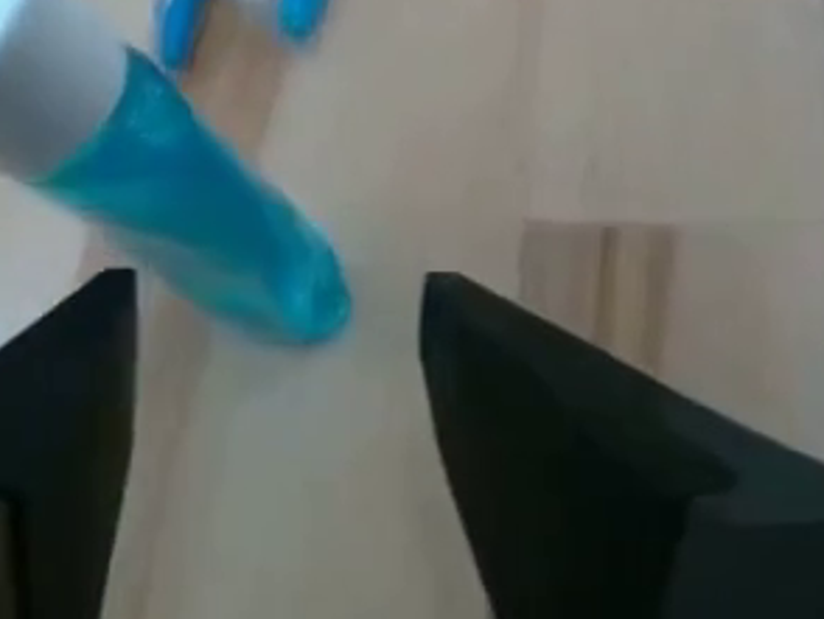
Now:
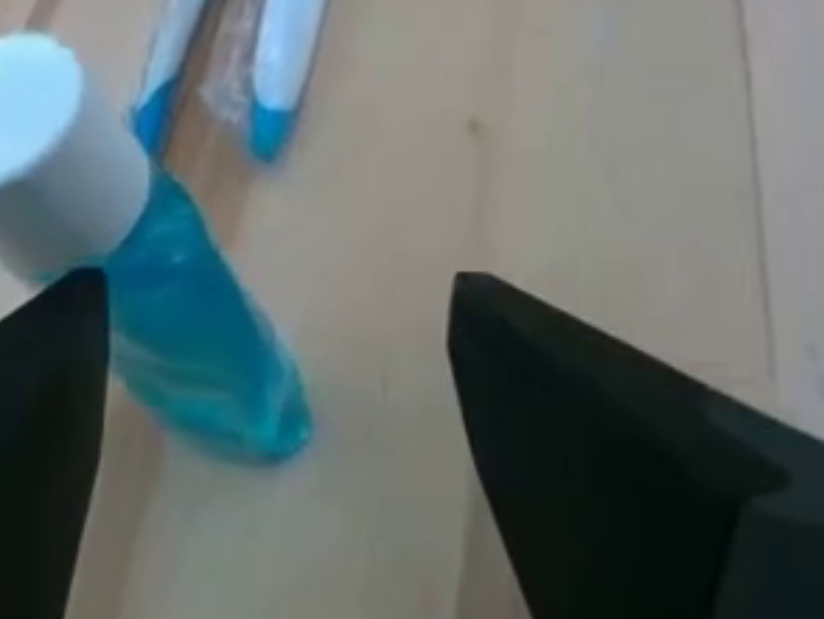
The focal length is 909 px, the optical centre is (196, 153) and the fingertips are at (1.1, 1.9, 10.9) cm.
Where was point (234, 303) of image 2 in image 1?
[236, 188]
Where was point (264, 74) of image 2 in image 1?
out of view
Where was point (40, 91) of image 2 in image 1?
out of view
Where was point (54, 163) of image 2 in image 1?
[4, 65]
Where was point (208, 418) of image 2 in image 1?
[242, 303]
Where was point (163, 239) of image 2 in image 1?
[143, 129]
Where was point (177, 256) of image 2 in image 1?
[162, 145]
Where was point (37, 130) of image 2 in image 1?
out of view
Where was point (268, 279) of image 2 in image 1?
[302, 159]
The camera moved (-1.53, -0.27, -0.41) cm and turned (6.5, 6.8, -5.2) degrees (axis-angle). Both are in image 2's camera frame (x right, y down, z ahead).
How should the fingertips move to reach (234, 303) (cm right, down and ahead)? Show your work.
In image 1: (236, 188)
Lens distortion: small
Without the rotation = (236, 188) rotated by (-6.5, -6.8, 5.2) degrees = (120, 291)
Parallax in x = 120 − 234 = -114 px
Pixels from centre = 120 − 196 = -76 px
Depth = (focal length × move right − pixels from centre × move ahead) ÷ parallax = (909 × (-1.53) − (-76) × (-0.41)) ÷ (-114) = (-1390.77 − 31.16) ÷ (-114) = -1421.93 ÷ (-114) = 12.5 cm
Right of the camera = (x − centre x) × depth ÷ focal length = (234 − 196) × 12.5 ÷ 909 = 0.5 cm
Down from the camera = (y − centre y) × depth ÷ focal length = (303 − 153) × 12.5 ÷ 909 = 2.1 cm
Offset = (right, down, depth) − fingertips = (0.5, 2.1, 12.5) − (1.1, 1.9, 10.9) = (-0.6, 0.2, 1.6) cm
Is that point where the fingertips would close? maybe
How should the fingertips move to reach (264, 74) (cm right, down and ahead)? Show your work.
In image 1: out of view, so can't triangulate
Depth by eye ≈ 20.5 cm
Right of the camera = (x − centre x) × depth ÷ focal length = (264 − 196) × 20.5 ÷ 909 = 1.5 cm
Down from the camera = (y − centre y) × depth ÷ focal length = (74 − 153) × 20.5 ÷ 909 = -1.8 cm
Offset = (right, down, depth) − fingertips = (1.5, -1.8, 20.5) − (1.1, 1.9, 10.9) = (0.4, -3.7, 9.6) cm
Is that point where the fingertips would close? no
